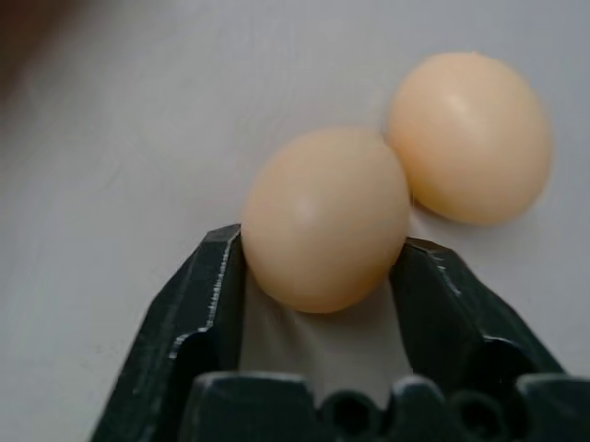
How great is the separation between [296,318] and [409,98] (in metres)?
0.066

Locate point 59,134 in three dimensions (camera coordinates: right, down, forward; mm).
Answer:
(-70, -26, 109)

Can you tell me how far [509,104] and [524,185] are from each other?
2.0 centimetres

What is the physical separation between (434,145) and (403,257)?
2.9cm

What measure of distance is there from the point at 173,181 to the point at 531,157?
96 millimetres

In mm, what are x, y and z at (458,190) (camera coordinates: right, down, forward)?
(42, -7, 90)

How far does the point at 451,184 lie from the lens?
0.090m

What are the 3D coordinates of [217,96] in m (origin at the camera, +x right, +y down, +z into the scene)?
(-0.024, -0.040, 0.118)

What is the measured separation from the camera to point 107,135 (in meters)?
0.110

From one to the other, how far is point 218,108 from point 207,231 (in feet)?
0.136

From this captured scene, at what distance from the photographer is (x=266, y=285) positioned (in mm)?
82

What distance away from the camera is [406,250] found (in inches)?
3.35

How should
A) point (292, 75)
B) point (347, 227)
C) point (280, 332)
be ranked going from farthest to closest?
point (292, 75) > point (280, 332) > point (347, 227)

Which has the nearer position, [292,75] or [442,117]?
[442,117]

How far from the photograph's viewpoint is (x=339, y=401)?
60 millimetres

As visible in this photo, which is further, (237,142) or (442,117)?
(237,142)

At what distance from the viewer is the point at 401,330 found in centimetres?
8.5

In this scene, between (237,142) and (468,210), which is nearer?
(468,210)

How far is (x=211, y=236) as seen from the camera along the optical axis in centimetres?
8.9

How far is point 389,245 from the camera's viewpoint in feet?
0.262

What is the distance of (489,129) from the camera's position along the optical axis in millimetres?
86

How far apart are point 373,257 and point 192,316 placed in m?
0.039

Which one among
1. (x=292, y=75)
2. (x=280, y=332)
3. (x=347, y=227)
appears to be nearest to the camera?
(x=347, y=227)
